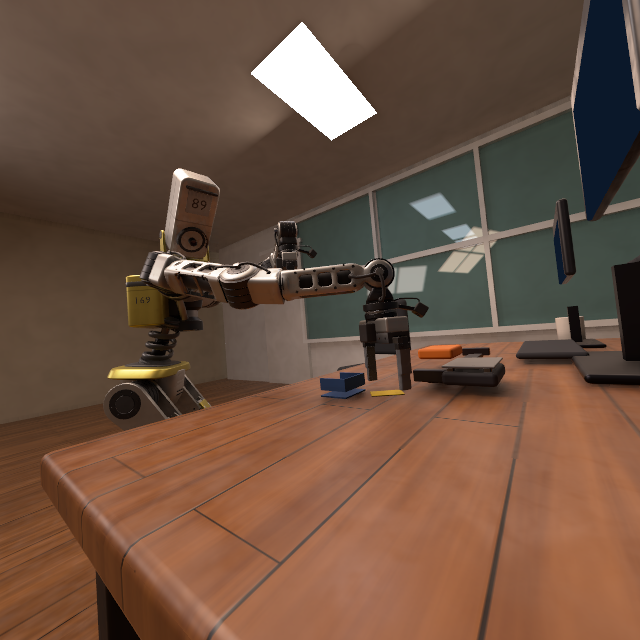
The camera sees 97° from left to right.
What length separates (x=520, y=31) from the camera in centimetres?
210.5

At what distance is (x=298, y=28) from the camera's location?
6.388 feet

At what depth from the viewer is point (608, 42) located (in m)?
0.472

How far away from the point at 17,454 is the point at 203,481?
370.2 cm

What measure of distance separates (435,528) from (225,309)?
261.63 inches

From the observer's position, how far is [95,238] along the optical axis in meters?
4.898

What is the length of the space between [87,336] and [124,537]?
5830mm

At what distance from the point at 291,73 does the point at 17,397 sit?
5.392 m

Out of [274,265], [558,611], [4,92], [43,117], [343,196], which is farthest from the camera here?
[343,196]

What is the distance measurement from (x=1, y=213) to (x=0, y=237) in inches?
13.98

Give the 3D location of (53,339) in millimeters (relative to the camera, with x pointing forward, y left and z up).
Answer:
(4358, 4116, -301)

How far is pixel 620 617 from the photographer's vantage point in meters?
0.120

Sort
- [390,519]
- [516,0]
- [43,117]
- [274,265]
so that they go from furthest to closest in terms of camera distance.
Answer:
1. [43,117]
2. [516,0]
3. [274,265]
4. [390,519]

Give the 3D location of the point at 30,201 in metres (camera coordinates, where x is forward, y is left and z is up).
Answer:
(3.843, 3.942, 1.614)

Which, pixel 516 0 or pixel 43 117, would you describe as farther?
pixel 43 117

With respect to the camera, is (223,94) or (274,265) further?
(223,94)

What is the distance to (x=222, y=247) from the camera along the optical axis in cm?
641.0

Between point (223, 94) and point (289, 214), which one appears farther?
point (289, 214)

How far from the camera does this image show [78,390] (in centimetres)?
453.3

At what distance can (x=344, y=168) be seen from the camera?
3692 millimetres

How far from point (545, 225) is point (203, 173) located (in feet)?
12.802

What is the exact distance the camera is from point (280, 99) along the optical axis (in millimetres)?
2529

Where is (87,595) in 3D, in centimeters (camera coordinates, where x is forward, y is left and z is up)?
(102.8, 84.7, -100.3)
